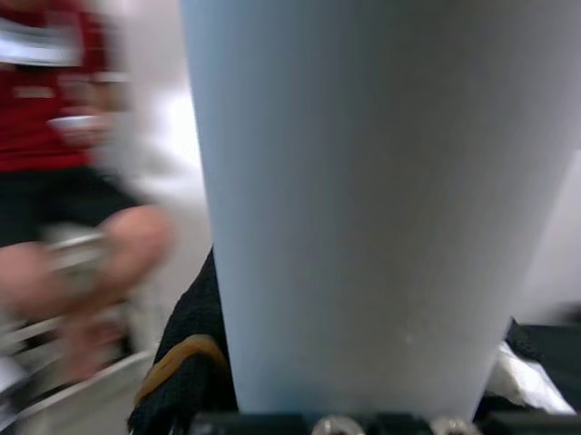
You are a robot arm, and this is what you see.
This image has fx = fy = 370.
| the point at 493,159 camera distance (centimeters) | 4.6 |
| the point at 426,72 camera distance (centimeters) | 4.1 |
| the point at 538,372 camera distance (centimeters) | 6.9 |
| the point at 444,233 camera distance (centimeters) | 4.9 |
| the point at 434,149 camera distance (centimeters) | 4.4 |
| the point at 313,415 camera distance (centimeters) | 6.8 |
